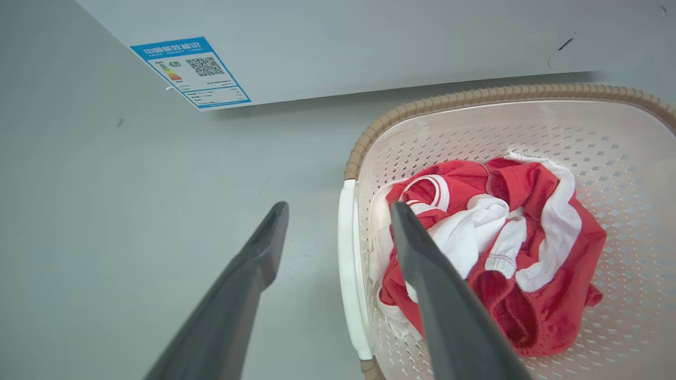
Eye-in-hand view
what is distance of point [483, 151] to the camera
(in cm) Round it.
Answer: From the lens, point [483, 151] is about 27 centimeters away.
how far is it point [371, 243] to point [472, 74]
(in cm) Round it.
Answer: The real-world distance between point [371, 243] and point [472, 74] is approximately 23 centimeters.
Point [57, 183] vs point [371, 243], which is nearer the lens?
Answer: Measured from the camera, the closer of point [57, 183] and point [371, 243] is point [371, 243].
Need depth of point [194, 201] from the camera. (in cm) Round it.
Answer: From the viewpoint of this photo, point [194, 201] is 32 centimeters away.
